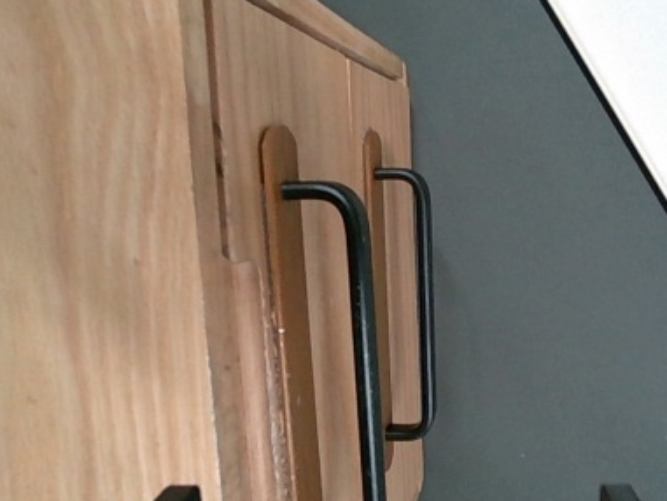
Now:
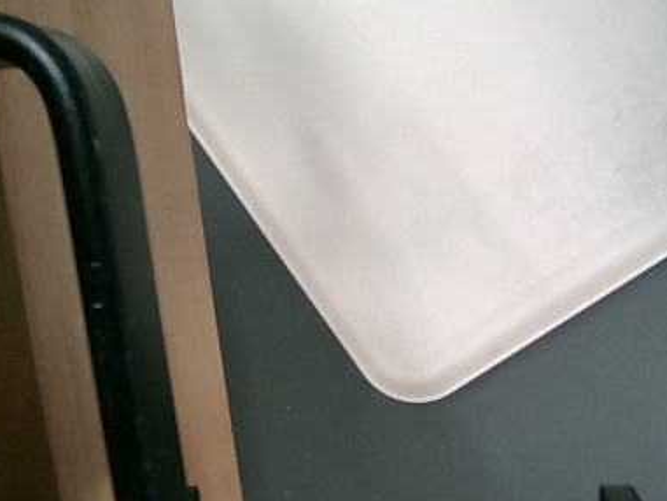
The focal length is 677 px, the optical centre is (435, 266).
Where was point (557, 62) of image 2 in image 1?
out of view
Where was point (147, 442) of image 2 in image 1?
on the gripper
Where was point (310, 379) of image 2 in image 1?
out of view
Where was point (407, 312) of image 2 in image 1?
out of view
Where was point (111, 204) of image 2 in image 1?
moved
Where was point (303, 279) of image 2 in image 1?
out of view
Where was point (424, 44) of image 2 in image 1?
out of view
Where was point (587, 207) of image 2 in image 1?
out of view
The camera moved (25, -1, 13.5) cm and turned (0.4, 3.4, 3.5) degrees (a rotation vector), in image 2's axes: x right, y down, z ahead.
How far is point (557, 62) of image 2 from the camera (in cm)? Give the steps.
Same point in image 1: out of view, so can't triangulate
Depth by eye ~ 35.0 cm
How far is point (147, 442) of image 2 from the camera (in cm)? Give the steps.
Same point in image 1: it moves with the camera, so can't triangulate
Depth by eye ~ 10.8 cm
